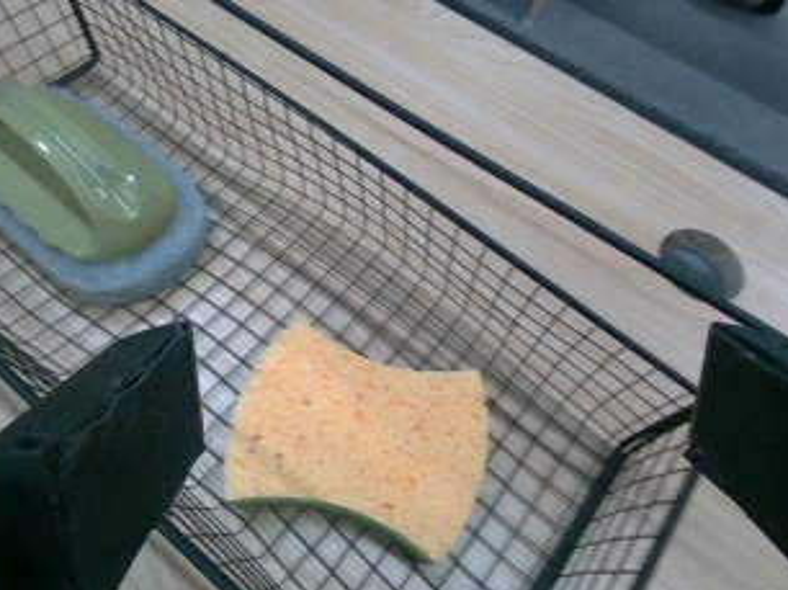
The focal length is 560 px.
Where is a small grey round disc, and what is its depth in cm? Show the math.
Position in the image: (704, 261)
Opposite edges: (664, 237), (743, 284)
Size in pixels = sqrt((743 - 664)**2 + (284 - 237)**2) = 92 px
Actual size ~ 5.0 cm
Depth = focal length * actual size / size in pixels = 560 * 5.0 / 92 = 30.4 cm
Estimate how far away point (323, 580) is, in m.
0.220
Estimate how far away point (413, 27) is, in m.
0.387
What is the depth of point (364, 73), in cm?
36.0
